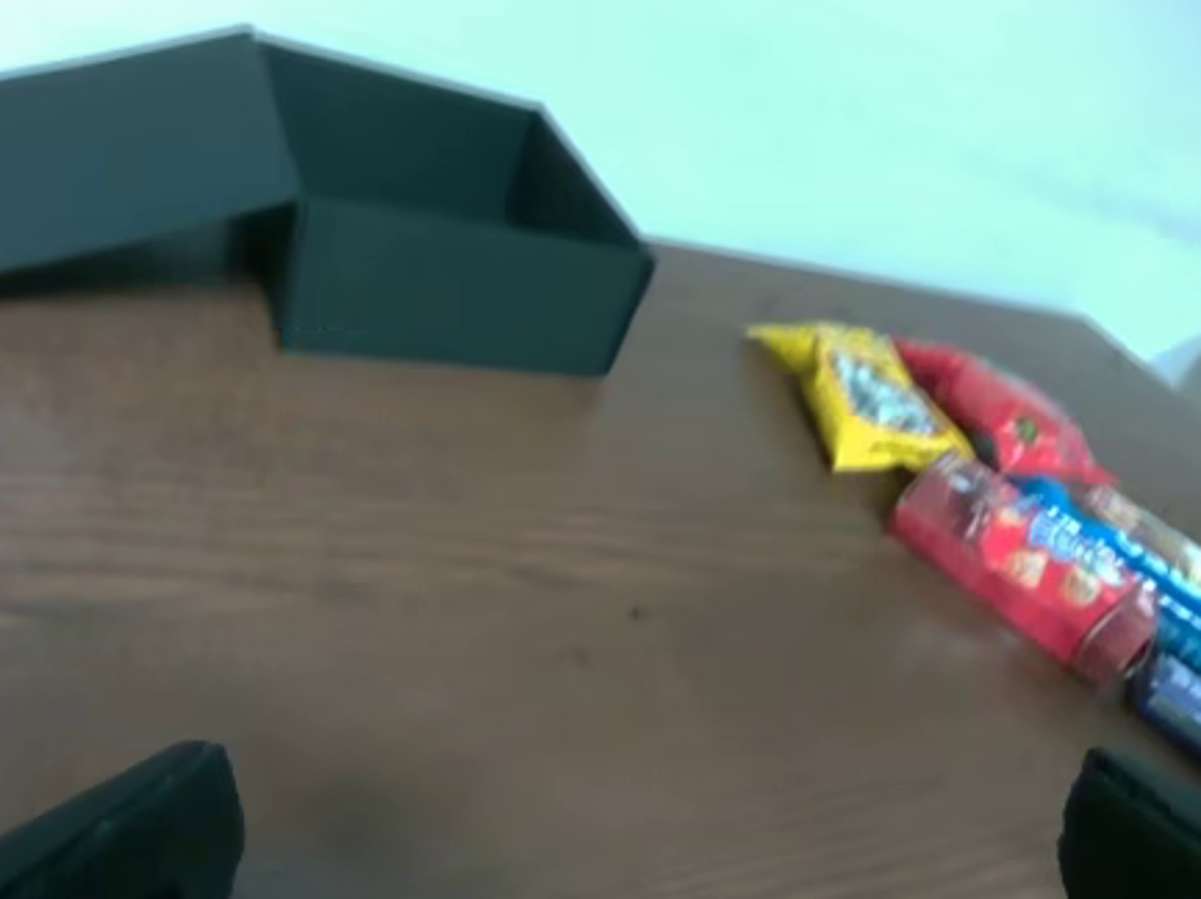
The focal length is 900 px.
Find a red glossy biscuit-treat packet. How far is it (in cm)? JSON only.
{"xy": [1005, 542], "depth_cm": 47.4}
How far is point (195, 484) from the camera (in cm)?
34.6
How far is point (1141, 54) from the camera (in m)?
0.815
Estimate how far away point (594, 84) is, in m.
0.631
